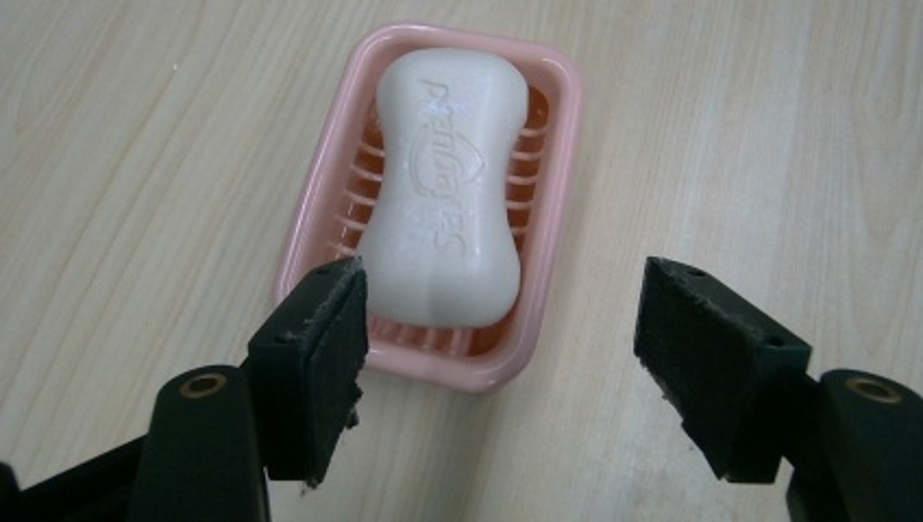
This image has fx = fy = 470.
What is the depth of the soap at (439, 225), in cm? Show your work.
True span ≈ 8.8 cm
Edges: (435, 327), (448, 49)
Span in pixels = √((448 − 435)² + (327 − 49)²) = 278 px
Distance from the camera = focal length × true span ÷ span in pixels = 470 × 8.8 ÷ 278 = 14.9 cm
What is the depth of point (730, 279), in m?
0.176
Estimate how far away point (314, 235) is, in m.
0.159
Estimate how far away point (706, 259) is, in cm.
17.8
